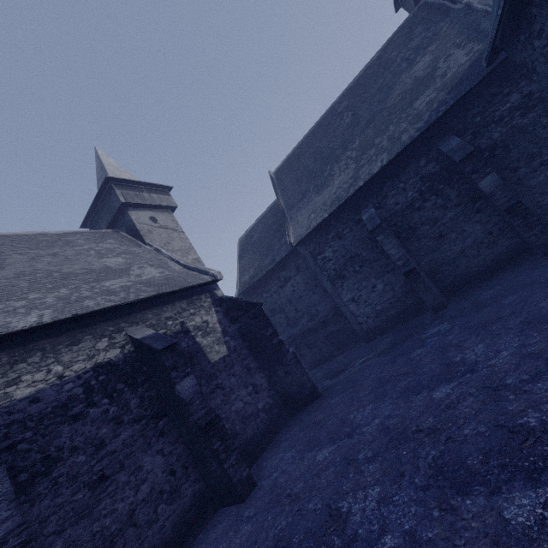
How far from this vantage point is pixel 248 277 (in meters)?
19.7

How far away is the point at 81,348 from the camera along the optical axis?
7.97 m

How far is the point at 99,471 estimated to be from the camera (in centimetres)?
671

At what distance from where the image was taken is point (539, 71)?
358 inches

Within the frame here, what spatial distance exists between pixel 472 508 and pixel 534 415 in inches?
70.4

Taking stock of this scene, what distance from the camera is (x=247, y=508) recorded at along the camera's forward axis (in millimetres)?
7020

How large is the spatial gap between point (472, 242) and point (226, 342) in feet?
38.1

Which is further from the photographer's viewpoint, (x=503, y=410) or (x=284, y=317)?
(x=284, y=317)

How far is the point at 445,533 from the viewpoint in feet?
11.1

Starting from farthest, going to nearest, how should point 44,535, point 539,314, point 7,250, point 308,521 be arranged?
1. point 7,250
2. point 539,314
3. point 44,535
4. point 308,521

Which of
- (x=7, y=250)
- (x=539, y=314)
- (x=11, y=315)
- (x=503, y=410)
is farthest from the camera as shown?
(x=7, y=250)

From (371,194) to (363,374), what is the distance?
871cm

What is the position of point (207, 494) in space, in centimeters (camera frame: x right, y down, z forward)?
(-193, 641, 796)

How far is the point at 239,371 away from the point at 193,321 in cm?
278

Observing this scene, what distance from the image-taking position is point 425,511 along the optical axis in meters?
3.84

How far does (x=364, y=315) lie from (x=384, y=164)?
25.5 ft

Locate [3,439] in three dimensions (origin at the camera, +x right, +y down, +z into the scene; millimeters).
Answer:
(-5904, 3621, 5988)

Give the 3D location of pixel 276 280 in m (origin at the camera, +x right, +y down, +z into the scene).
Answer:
(0.14, 0.43, 18.53)

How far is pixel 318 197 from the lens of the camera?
16312mm

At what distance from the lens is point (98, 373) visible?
7.88 m

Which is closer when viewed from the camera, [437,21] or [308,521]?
[308,521]

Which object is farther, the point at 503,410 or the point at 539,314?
the point at 539,314

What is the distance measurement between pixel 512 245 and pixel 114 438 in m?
15.8
